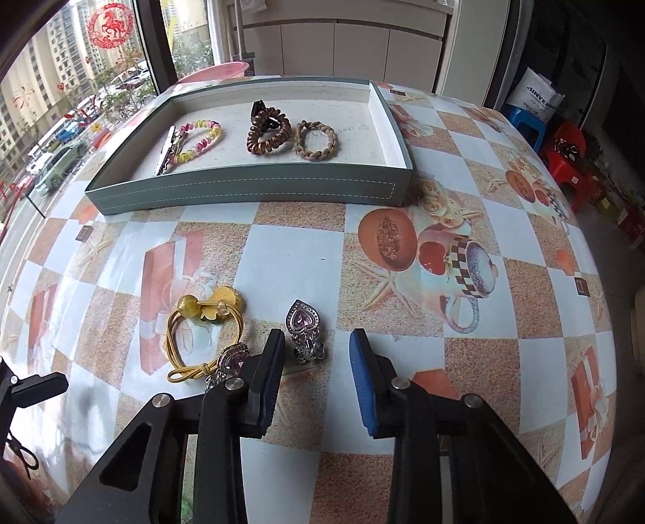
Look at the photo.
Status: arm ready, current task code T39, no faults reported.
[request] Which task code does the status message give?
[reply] T39
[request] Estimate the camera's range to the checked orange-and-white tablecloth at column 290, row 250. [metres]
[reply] 0.156
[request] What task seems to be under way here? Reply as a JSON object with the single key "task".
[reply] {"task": "sorting hair accessories and jewellery into a tray"}
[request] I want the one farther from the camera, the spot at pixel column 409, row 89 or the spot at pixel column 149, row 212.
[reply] spot at pixel column 409, row 89
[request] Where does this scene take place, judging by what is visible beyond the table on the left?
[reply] Indoors, beside a window
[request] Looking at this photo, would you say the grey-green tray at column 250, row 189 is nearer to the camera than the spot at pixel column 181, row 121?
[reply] yes
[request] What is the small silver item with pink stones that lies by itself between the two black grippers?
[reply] It looks like a decorative hair clip or a similar piece of jewelled accessory.
